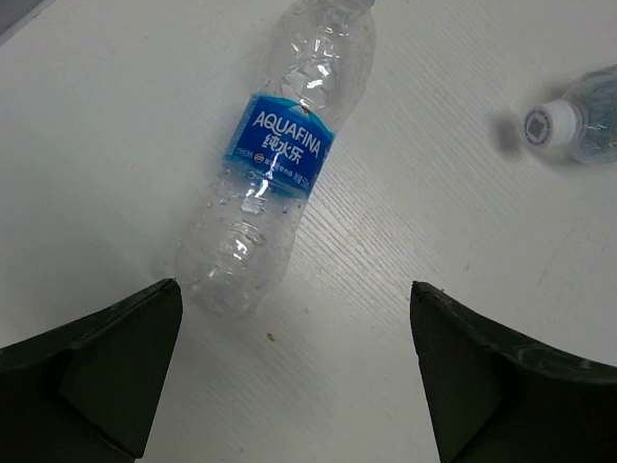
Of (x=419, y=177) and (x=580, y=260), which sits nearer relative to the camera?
(x=419, y=177)

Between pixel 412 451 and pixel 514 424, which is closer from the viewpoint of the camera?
pixel 514 424

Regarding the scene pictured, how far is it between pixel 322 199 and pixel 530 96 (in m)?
0.183

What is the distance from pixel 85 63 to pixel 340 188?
0.604ft

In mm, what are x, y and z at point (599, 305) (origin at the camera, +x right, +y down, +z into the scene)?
(234, 60, 326)

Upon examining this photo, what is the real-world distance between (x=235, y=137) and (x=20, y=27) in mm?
161

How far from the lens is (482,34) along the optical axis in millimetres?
312

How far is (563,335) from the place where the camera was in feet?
1.050

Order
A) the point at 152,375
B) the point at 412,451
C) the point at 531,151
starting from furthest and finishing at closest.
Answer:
the point at 531,151, the point at 412,451, the point at 152,375

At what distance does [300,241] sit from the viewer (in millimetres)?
286

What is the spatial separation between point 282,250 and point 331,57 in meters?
0.115

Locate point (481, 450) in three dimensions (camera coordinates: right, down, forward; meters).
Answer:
(0.036, 0.046, 0.084)

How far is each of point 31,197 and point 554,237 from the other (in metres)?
0.373

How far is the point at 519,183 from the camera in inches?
12.42

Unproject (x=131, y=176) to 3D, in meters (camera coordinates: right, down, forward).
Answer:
(-0.115, -0.036, 0.268)

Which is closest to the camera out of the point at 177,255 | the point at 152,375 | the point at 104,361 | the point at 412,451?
the point at 104,361

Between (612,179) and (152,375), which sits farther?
(612,179)

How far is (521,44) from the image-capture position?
0.318 meters

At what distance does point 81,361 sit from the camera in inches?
3.39

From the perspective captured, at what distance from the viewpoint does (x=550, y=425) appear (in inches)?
2.36

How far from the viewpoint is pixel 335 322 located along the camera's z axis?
0.289 metres

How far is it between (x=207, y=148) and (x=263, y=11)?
10.2 cm

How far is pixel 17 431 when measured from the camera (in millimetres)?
68
